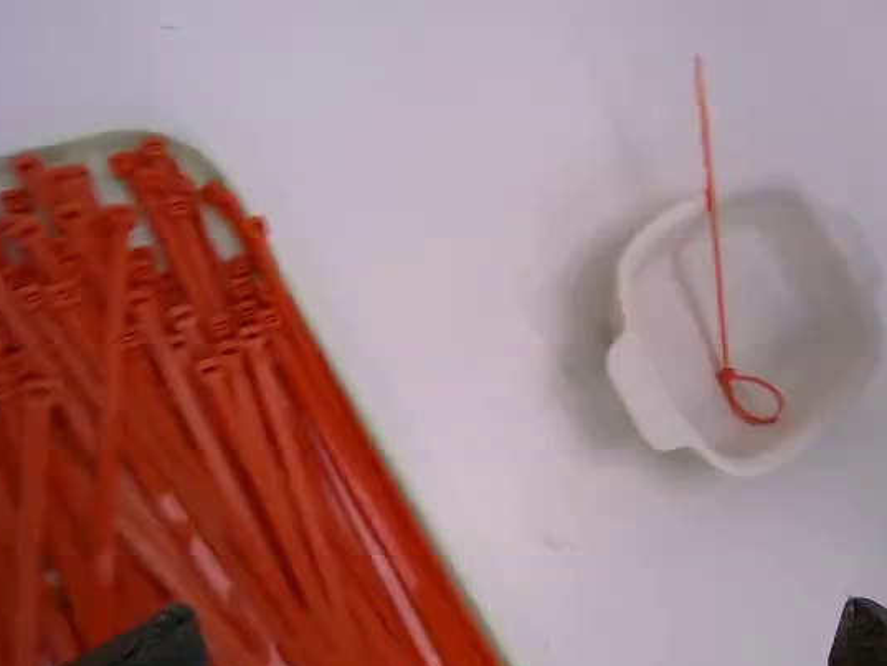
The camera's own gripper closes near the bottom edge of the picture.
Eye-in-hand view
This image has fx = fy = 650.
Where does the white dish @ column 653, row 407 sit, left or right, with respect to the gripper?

I'm going with right.

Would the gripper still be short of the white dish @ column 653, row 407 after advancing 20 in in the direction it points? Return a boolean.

False

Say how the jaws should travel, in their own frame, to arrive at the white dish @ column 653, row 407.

Move 2.5 in right, 2.5 in down and 8.0 in forward.

